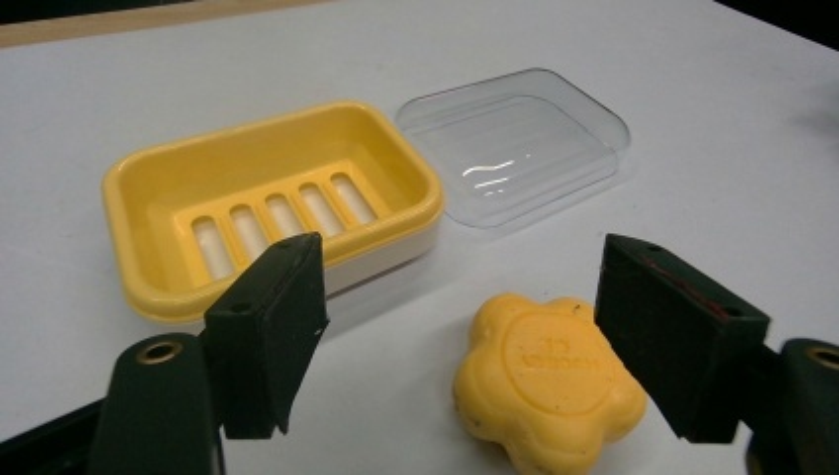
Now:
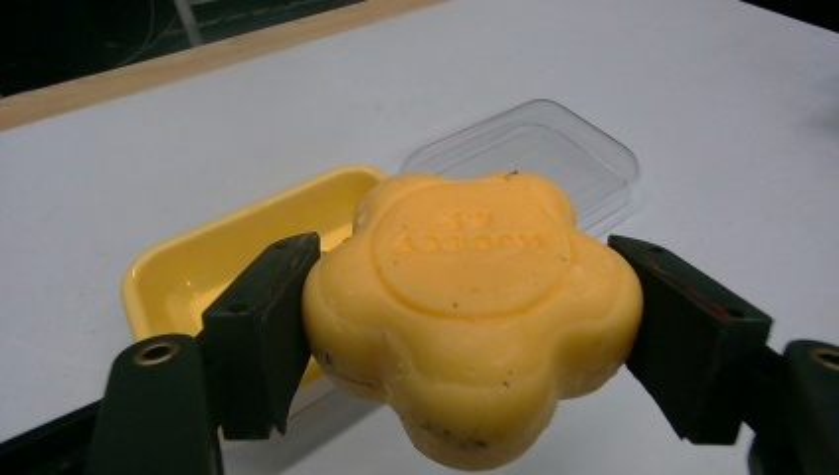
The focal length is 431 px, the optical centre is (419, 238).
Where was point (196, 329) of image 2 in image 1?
[174, 237]
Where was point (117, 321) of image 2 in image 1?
[96, 226]
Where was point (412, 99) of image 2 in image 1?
[414, 63]
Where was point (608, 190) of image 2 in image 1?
[598, 160]
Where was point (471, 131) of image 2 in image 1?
[469, 96]
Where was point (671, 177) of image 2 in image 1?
[661, 154]
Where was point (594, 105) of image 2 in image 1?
[591, 86]
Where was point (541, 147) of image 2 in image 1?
[536, 116]
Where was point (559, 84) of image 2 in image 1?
[559, 64]
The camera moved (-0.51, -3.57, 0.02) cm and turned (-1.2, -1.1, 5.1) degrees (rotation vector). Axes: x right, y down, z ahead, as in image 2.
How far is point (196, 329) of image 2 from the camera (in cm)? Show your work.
Match in image 1: (174, 237)
Lens distortion: small
With the camera's turn undone = (174, 237) rotated by (1.2, 1.1, -5.1) degrees = (185, 249)
Parallax in y = 249 - 329 = -80 px
Pixels from centre = 249 - 238 = 11 px
Depth = (focal length * move down - pixels from centre * move ahead) / parallax = (431 * (-3.57) - 11 * 0.02) / (-80) = (-1538.67 - 0.22) / (-80) = -1538.89 / (-80) = 19.2 cm
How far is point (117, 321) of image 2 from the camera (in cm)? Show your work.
Match in image 1: (96, 226)
Lens distortion: small
With the camera's turn undone = (96, 226) rotated by (1.2, 1.1, -5.1) degrees = (109, 245)
Parallax in y = 245 - 321 = -76 px
Pixels from centre = 245 - 238 = 7 px
Depth = (focal length * move down - pixels from centre * move ahead) / parallax = (431 * (-3.57) - 7 * 0.02) / (-76) = (-1538.67 - 0.14) / (-76) = -1538.81 / (-76) = 20.2 cm
